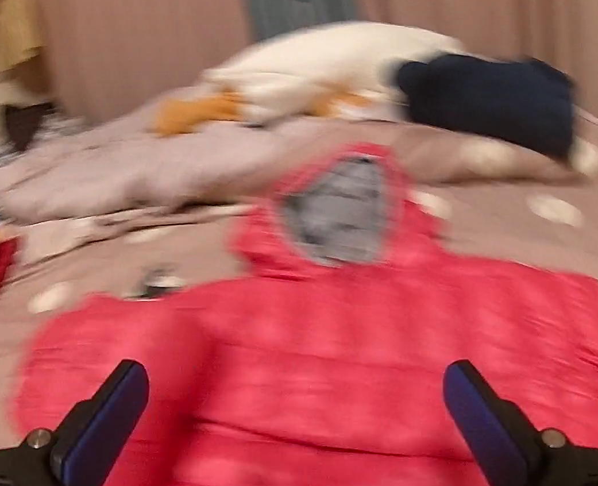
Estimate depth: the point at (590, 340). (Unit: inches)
6.8 in
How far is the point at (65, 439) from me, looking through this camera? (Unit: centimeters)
6.0 cm
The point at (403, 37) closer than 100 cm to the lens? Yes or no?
yes
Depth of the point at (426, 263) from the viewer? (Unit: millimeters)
303 mm
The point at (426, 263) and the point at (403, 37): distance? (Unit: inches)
21.8 in
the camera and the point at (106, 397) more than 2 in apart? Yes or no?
yes
